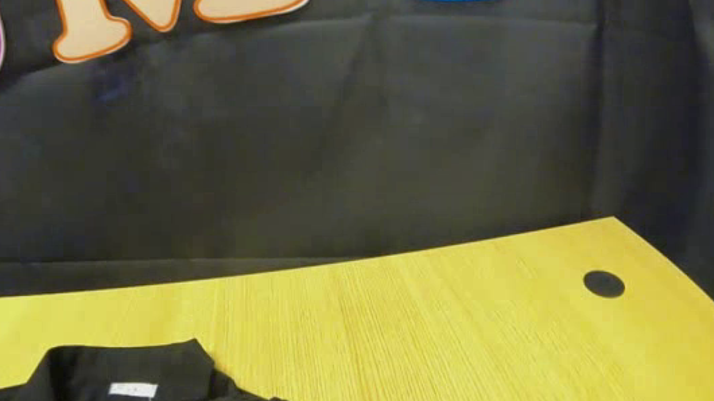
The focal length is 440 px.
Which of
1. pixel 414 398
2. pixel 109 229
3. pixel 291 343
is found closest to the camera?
pixel 414 398

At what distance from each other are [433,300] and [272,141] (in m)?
0.304

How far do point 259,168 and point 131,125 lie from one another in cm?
19.2

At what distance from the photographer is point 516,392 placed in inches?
13.37

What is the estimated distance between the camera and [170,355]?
14.18 inches

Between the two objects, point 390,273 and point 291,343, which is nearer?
point 291,343

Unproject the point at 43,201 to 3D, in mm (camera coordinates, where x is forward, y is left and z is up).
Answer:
(567, 478, 16)

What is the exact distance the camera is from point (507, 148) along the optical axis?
0.605 meters

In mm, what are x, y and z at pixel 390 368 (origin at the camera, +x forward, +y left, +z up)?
(377, -37, -167)

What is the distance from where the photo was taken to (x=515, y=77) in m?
0.571

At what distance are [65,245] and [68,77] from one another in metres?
0.311

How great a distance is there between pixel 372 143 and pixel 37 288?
24.77 inches

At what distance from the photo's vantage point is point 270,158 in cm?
58.7

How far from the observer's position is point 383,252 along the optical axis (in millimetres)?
649

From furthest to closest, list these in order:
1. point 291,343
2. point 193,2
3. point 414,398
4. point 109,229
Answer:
point 109,229 → point 193,2 → point 291,343 → point 414,398

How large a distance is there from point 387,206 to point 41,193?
527 mm

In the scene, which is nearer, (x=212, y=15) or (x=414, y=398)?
(x=414, y=398)

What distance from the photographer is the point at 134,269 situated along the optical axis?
0.626 metres

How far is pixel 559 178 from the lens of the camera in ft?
2.055

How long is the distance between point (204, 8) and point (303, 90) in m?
0.179

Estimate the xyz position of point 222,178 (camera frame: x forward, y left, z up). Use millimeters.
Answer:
(590, 181, 38)

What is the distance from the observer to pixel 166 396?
1.025 ft
